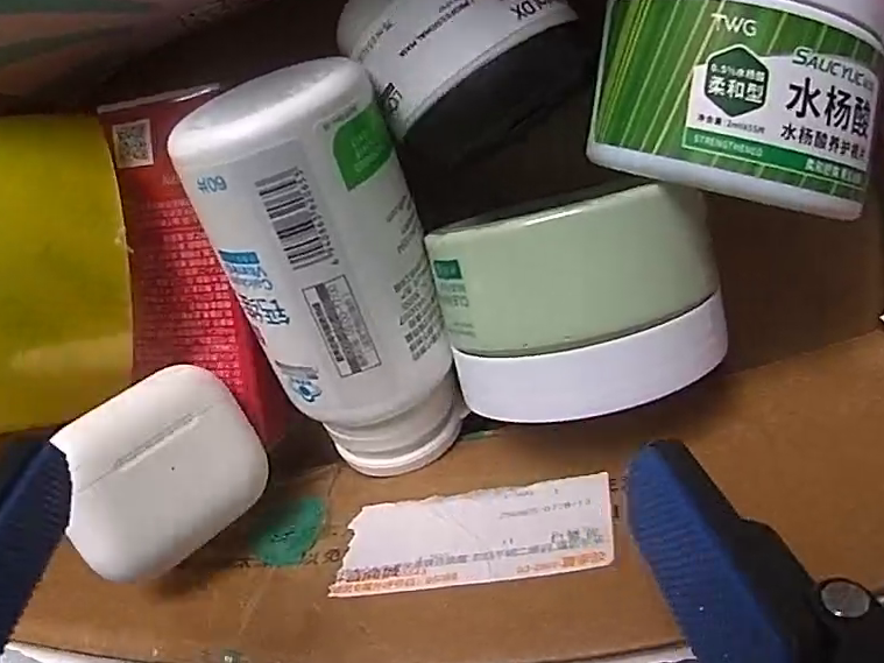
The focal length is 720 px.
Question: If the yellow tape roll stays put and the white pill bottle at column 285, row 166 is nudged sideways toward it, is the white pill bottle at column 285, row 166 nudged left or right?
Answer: left

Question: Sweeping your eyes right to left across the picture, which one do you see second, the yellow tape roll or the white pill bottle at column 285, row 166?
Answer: the yellow tape roll

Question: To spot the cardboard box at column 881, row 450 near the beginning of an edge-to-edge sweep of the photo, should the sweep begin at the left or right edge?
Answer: right

